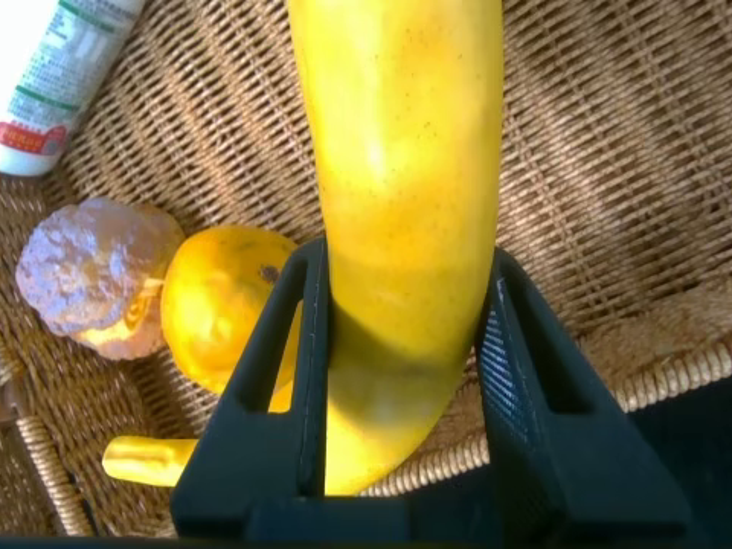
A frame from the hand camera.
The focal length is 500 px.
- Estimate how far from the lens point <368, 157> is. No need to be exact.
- 9 centimeters
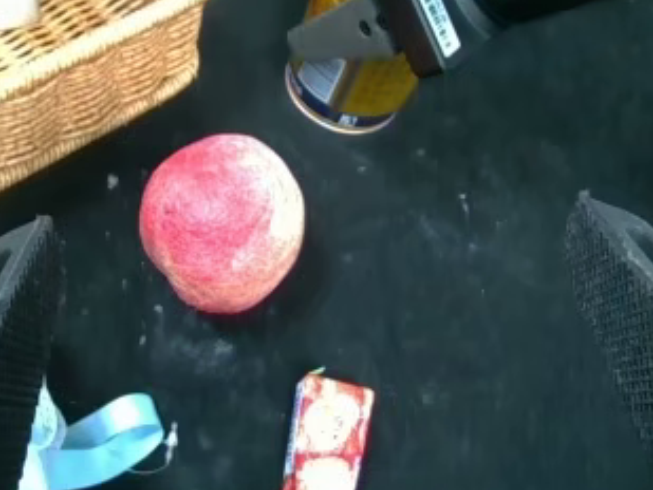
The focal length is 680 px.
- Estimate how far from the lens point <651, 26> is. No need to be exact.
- 47 centimeters
